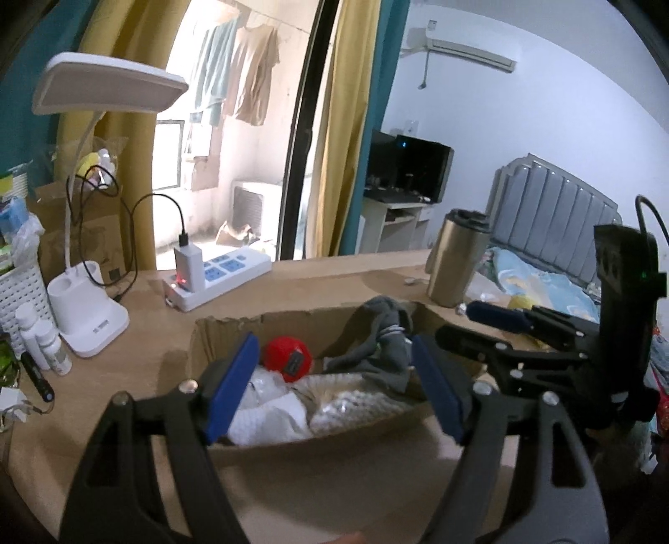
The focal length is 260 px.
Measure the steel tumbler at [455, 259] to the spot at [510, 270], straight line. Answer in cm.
Roughly 127.0 cm.
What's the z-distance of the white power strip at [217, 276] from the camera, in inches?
That's 14.2 in.
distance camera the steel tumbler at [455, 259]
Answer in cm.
39.2 cm from the camera.
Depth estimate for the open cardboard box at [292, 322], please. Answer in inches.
Around 9.8 in.
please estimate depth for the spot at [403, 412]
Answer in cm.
Somewhere near 16.3 cm.
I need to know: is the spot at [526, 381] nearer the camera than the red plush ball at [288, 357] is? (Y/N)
Y
